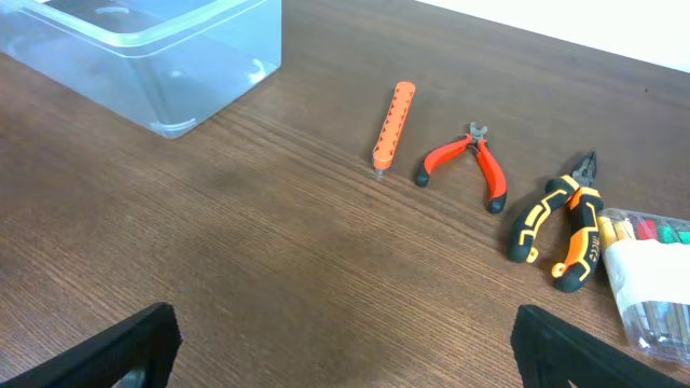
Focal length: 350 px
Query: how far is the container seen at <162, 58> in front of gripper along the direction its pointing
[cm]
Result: 20.6cm forward.
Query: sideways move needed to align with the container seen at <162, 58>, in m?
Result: It's 0.136m left.
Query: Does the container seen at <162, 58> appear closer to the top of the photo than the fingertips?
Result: Yes.
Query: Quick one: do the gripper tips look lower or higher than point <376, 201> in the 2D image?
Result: The gripper tips are lower in the 2D image.
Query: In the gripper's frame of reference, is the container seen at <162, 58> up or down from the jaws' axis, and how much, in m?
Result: Move 0.054m up.
